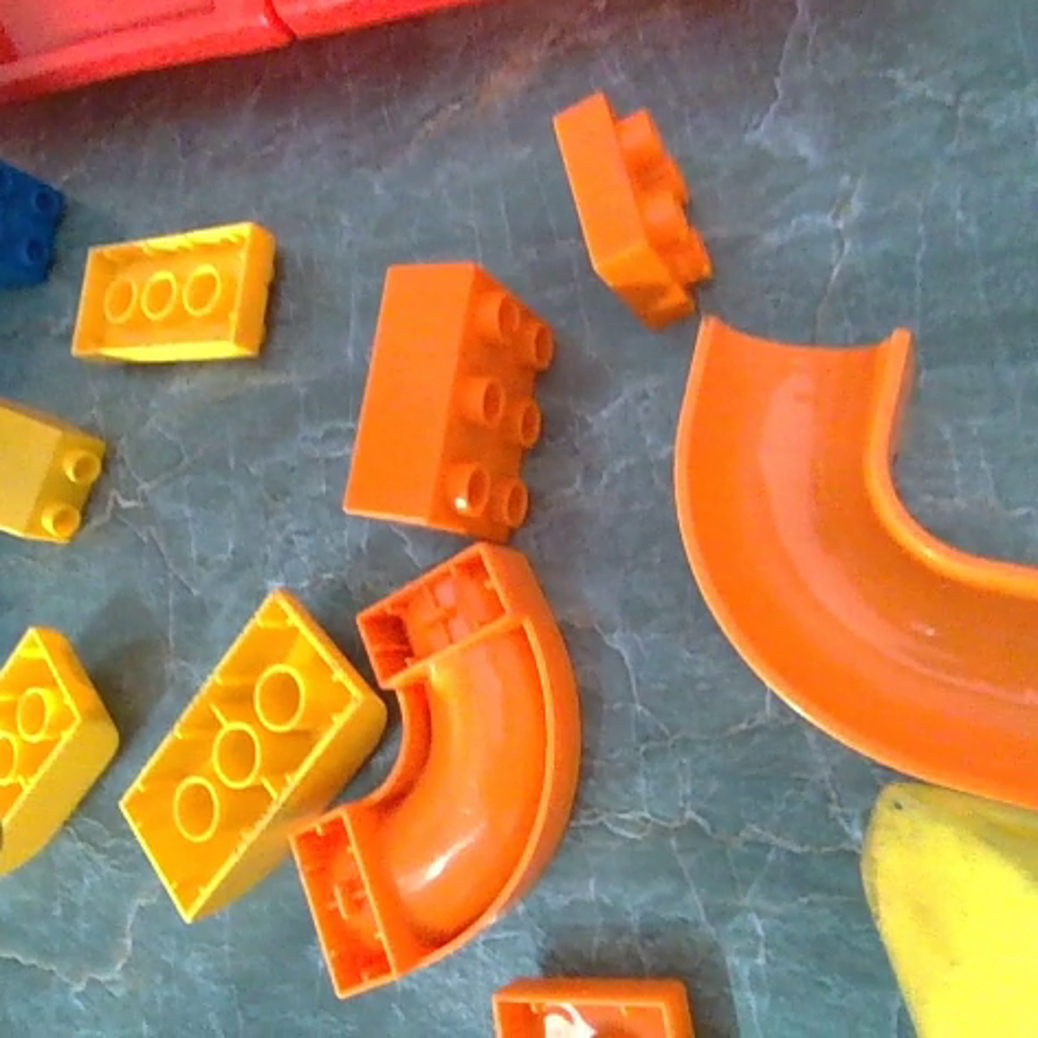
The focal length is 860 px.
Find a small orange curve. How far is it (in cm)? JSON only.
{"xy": [410, 867], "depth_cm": 16.1}
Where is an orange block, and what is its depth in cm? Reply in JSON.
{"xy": [449, 421], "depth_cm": 15.2}
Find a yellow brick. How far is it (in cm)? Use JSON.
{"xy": [282, 724], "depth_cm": 17.1}
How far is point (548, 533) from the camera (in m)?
0.172
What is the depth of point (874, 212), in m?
0.150
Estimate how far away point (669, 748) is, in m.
0.153
